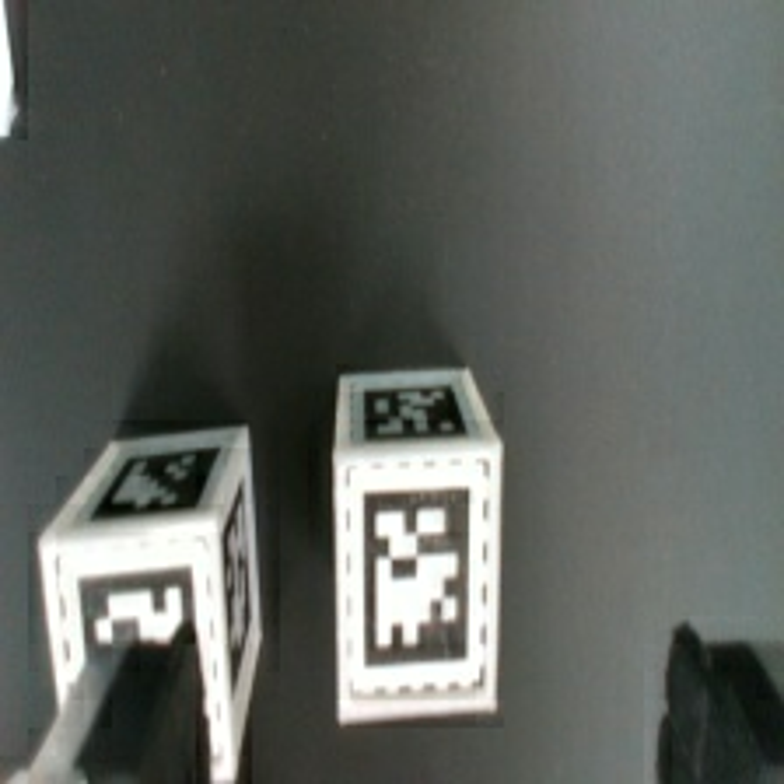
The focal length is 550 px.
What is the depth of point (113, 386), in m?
0.122
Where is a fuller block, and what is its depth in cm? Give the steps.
Pixel: (418, 456)
Opposite edges: (337, 547), (498, 547)
Size in pixels = 498 - 337 = 161 px
Physical size ≈ 2.9 cm
Depth = focal length × physical size / size in pixels = 550 × 2.9 / 161 = 9.9 cm
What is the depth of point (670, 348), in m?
0.131
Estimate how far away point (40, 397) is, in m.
0.121
